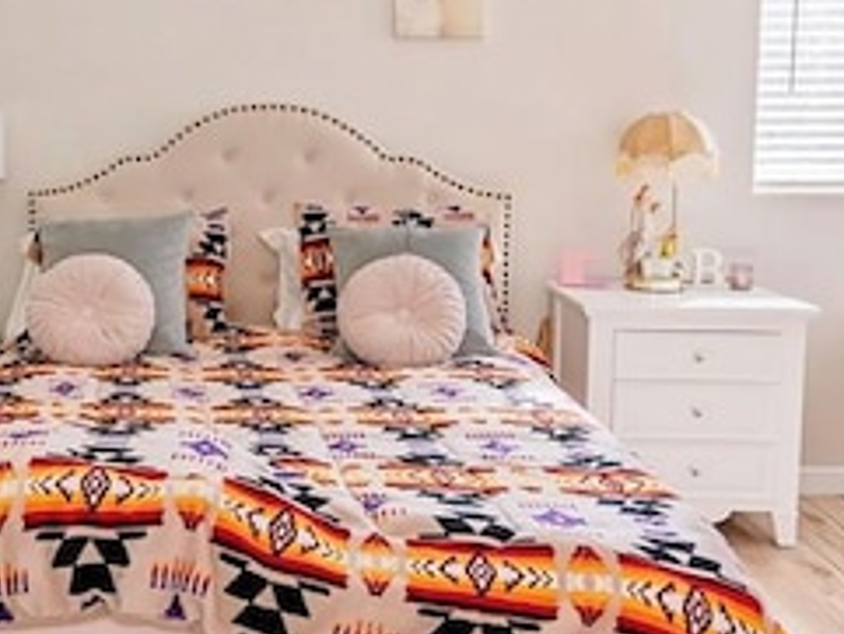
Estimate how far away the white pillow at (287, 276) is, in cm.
398.8
